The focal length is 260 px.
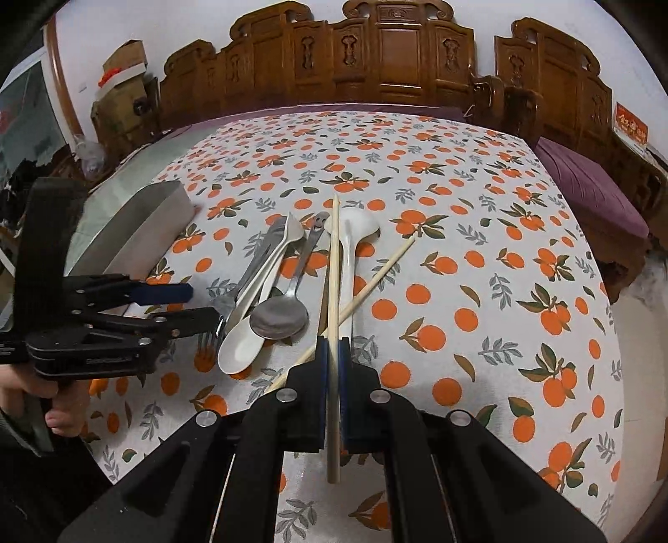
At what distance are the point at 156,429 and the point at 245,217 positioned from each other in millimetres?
253

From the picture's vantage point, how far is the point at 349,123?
1.610ft

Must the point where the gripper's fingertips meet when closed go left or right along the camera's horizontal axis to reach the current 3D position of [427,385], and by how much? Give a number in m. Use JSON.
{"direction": "right", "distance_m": 0.064}

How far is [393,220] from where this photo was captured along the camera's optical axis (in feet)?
0.865

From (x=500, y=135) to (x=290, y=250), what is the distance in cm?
57.1

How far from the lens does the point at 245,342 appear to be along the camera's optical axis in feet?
0.608

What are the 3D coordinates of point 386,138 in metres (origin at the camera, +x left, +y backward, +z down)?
(-0.099, -0.412, -0.263)

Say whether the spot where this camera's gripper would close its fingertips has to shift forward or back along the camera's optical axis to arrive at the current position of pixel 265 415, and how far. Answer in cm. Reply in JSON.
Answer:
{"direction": "back", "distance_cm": 6.1}

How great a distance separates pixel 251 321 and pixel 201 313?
40mm

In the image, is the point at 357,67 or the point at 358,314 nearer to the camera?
the point at 358,314

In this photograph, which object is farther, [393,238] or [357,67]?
[357,67]

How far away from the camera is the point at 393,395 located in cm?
8.0

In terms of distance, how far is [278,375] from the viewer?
0.572ft

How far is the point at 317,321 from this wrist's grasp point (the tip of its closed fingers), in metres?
0.071

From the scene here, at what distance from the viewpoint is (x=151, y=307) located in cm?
22.7

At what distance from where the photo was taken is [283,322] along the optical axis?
0.186m

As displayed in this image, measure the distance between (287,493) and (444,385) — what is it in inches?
5.04

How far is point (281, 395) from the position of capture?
7.8 centimetres

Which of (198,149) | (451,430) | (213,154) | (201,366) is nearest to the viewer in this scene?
(451,430)

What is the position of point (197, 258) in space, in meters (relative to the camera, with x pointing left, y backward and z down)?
(0.154, -0.264, -0.026)

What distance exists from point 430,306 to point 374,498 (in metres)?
0.149

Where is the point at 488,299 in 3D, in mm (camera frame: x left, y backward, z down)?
(-133, -191, 15)

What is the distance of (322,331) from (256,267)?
0.093m

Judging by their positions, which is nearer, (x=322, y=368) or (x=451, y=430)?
(x=451, y=430)

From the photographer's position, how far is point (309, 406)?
7.7 centimetres

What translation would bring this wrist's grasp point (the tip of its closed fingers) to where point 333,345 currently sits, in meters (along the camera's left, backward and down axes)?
(0.000, 0.007, -0.006)

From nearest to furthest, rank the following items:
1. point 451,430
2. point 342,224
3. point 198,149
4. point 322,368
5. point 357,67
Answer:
1. point 451,430
2. point 322,368
3. point 342,224
4. point 198,149
5. point 357,67
